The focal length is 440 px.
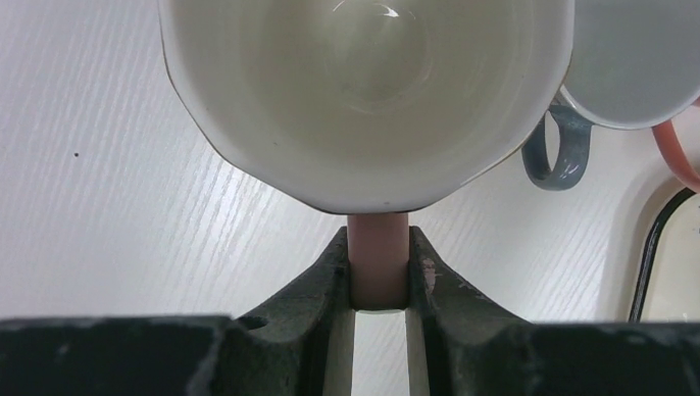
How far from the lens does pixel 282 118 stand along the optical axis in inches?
4.38

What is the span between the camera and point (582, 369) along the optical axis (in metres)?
0.031

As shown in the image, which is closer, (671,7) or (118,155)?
(671,7)

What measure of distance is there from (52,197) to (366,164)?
0.660 ft

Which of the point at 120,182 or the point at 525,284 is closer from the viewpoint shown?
the point at 120,182

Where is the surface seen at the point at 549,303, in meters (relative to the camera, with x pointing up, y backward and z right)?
(-0.064, -0.261, 0.122)

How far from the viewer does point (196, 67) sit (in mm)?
95

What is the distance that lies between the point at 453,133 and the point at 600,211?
18.3 cm

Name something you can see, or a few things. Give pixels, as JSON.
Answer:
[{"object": "pale pink mug", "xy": [365, 68]}]

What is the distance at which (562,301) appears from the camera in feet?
0.856

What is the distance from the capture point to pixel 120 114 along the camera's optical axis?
0.228 meters

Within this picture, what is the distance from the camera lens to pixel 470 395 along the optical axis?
0.101ft

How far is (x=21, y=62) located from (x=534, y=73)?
0.776 ft

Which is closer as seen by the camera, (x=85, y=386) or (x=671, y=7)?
(x=85, y=386)

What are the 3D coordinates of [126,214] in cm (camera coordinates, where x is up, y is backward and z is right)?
(-0.9, -24.1, -11.7)

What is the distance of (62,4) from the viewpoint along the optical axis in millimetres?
214

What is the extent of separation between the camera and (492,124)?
106 mm

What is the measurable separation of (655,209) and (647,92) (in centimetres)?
12.3
